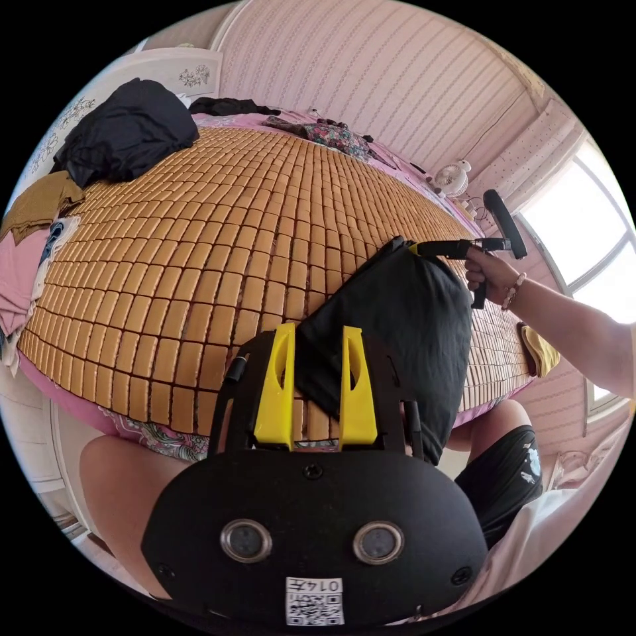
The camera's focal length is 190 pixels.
Estimate the true distance between the black cotton shirt at (397, 318) and pixel (271, 291). No need to be exact.
Answer: approximately 7in
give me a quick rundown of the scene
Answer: Someone is sitting by a bed covered with a tan tiled mat, using a hand-held gripper on a piece of black fabric. Piles of clothes lie around the edges of the bed. The walls are pink and striped, and there's a bright window on the right.
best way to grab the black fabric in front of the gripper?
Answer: Pinch an edge and lift gently.
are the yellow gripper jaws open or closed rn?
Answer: The yellow jaws are open, with a gap between them.
